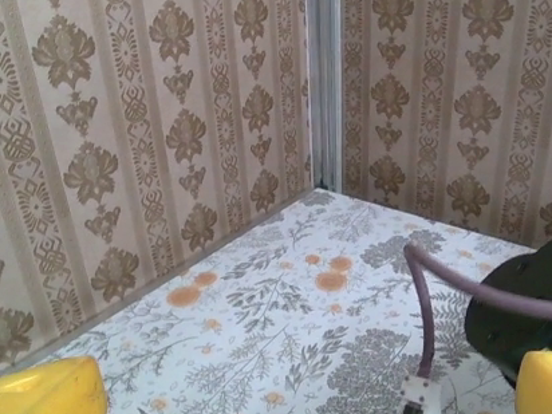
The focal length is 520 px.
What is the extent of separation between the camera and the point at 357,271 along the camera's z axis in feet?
2.20

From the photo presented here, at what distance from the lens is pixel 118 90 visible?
0.60 metres

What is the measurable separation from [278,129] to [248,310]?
33.1 cm

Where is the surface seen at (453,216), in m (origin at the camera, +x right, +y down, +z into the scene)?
(0.283, 0.015, 0.821)

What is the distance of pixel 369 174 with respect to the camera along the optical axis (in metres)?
0.90

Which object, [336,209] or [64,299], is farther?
[336,209]

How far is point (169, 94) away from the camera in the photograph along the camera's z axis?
2.142 ft

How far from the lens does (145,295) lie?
2.219 feet

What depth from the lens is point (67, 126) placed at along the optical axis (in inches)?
22.17

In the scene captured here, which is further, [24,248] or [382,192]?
[382,192]

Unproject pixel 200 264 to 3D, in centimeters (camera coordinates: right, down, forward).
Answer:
(-10.1, 7.7, 70.7)

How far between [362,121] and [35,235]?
52.8cm

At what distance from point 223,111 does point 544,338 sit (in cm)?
58.0

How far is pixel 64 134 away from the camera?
1.847ft

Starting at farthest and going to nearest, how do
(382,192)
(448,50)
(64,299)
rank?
(382,192) > (448,50) > (64,299)

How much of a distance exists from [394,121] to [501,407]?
1.578 feet

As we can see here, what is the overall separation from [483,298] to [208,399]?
336 mm

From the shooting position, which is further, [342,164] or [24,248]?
[342,164]

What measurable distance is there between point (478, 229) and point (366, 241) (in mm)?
203

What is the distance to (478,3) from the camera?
669 millimetres

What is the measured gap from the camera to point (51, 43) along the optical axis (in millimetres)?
526

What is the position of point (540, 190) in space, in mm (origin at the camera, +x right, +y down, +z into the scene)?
(371, -22, 712)

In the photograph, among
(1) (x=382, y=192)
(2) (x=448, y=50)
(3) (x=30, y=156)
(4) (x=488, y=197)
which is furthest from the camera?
(1) (x=382, y=192)
